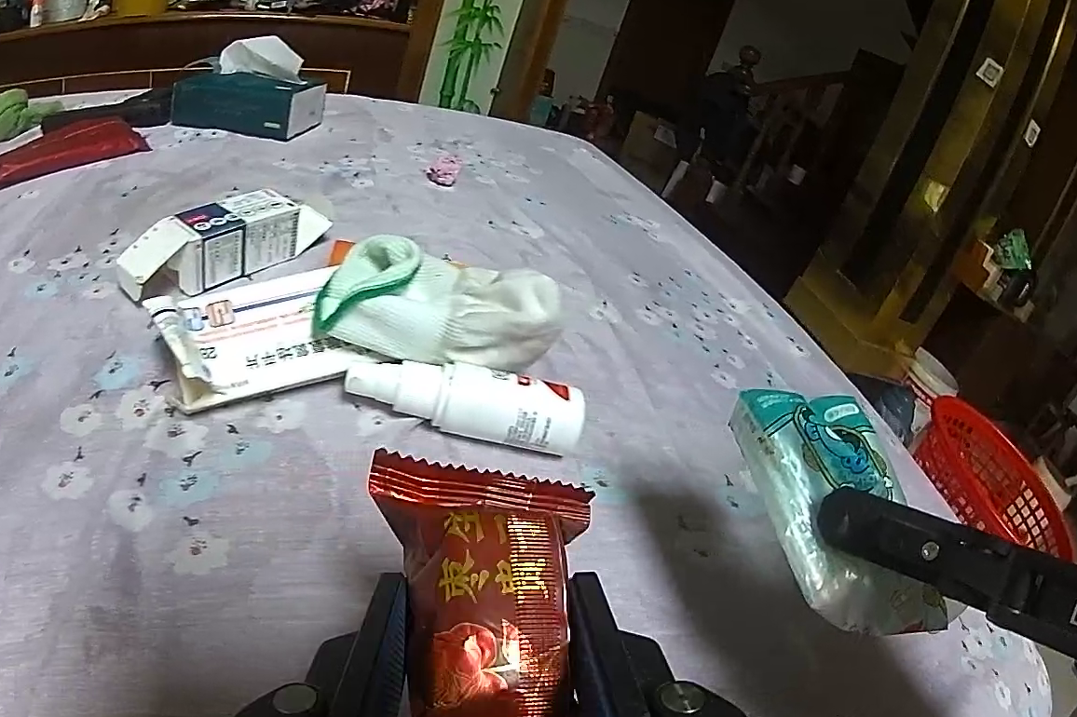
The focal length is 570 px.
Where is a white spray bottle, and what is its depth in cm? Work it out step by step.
Position in the image: (470, 404)
Endpoints: (344, 376), (582, 425)
Apparent span = √((582 - 344)² + (425 - 376)²) = 243 px
True span ≈ 10.0 cm
Depth = focal length × true span / apparent span = 570 × 10.0 / 243 = 23.5 cm
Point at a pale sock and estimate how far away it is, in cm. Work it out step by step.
Position in the image: (447, 311)
Endpoints: (327, 280), (556, 340)
Apparent span = √((556 - 327)² + (340 - 280)²) = 237 px
True span ≈ 10.3 cm
Depth = focal length × true span / apparent span = 570 × 10.3 / 237 = 24.8 cm
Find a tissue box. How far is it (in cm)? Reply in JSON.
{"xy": [252, 101], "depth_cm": 45.4}
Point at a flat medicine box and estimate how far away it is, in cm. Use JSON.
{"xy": [252, 353], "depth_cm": 22.3}
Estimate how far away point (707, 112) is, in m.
2.713
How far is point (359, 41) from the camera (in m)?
0.907
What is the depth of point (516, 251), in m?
0.403
